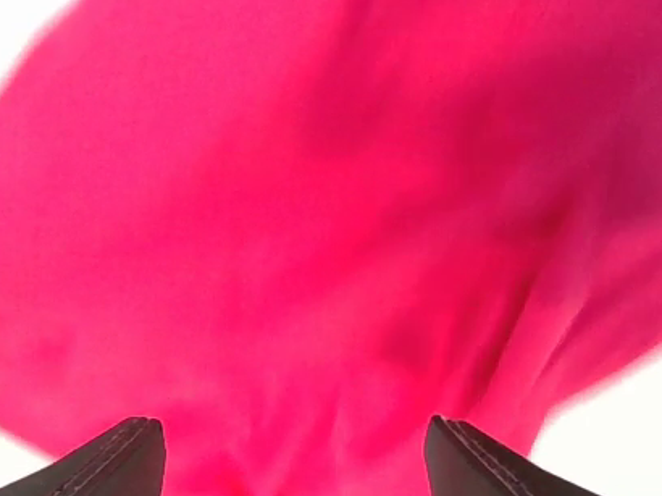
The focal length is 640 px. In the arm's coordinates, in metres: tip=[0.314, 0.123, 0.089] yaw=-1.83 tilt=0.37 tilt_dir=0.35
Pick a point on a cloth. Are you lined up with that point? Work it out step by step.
Cloth: pixel (289, 209)
Where the gripper would land: (339, 268)
Gap right in the image ≈ -0.018 m
Gap up in the image ≈ 0.020 m
Image right, in the arm's axes = (cos(yaw), sin(yaw)) = (cos(-1.83), sin(-1.83)) = (-0.256, -0.967)
Image up, in the arm's axes = (-sin(yaw), cos(yaw)) = (0.967, -0.256)
Move = gap right × image right + gap up × image up = -0.018 × (-0.256, -0.967) + 0.020 × (0.967, -0.256) = (0.024, 0.012) m
Goal = tip + move = (0.314, 0.123) + (0.024, 0.012) = (0.338, 0.135) m
Distance to move = √(0.024² + 0.012²) = 0.027 m
Lined up (within 0.02 m)? 0.027 ≥ 0.02, so no
